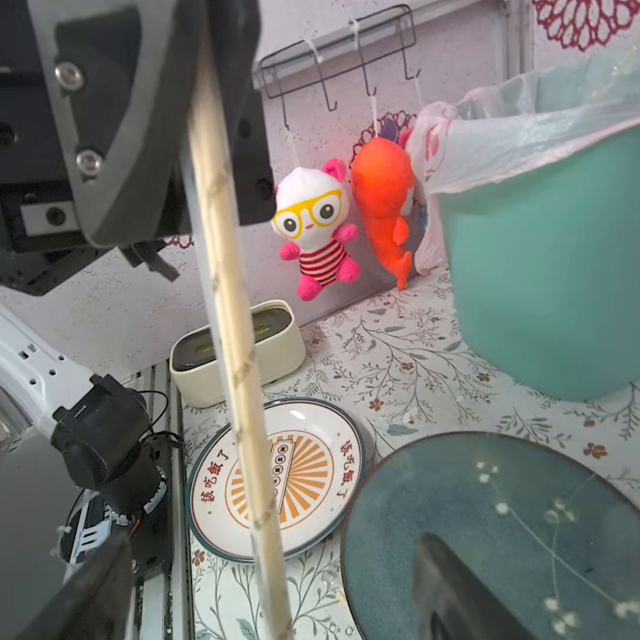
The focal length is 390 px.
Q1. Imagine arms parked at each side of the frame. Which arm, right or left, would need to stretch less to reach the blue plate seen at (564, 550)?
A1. right

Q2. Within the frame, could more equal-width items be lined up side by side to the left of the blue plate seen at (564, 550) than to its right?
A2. yes

